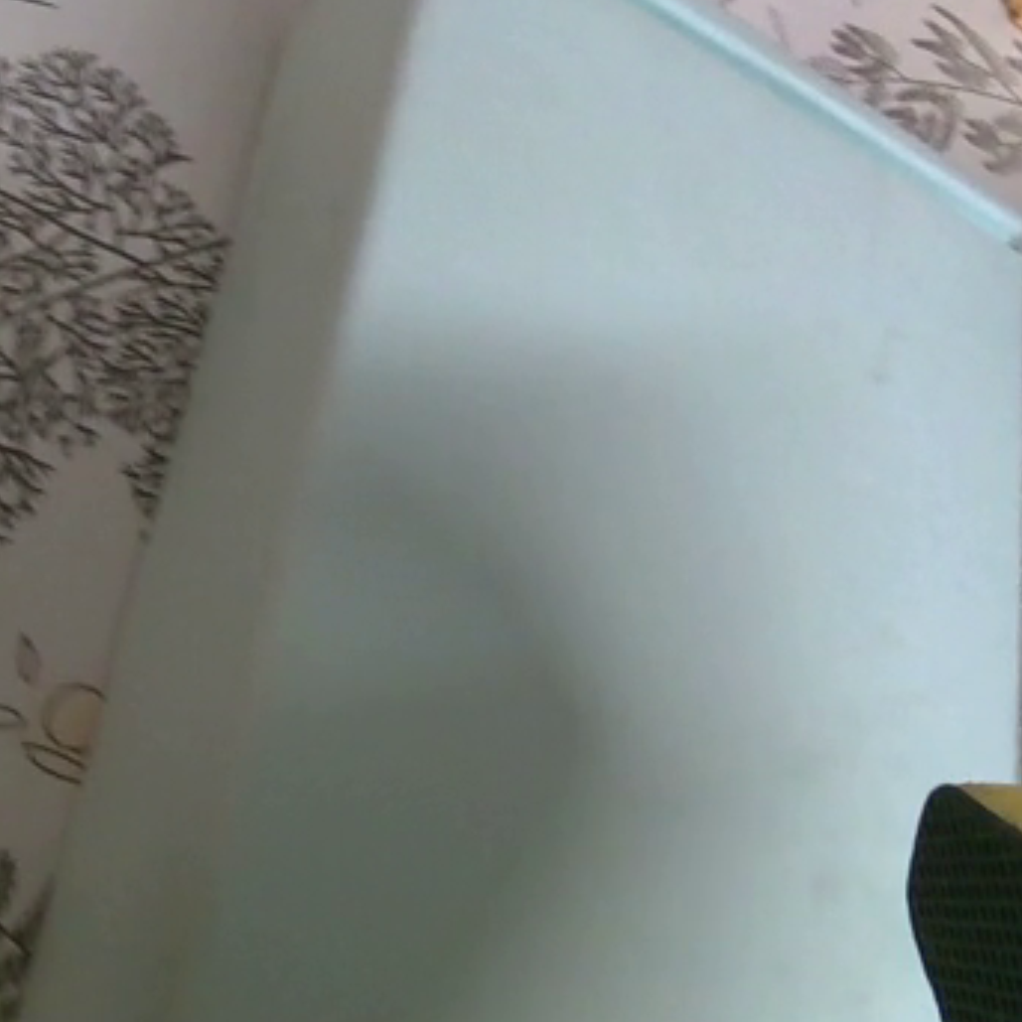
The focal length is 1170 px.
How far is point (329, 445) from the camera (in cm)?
10.2
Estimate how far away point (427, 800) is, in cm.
10.1
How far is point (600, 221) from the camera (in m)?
0.122
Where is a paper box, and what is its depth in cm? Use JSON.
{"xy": [570, 633], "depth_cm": 11.2}
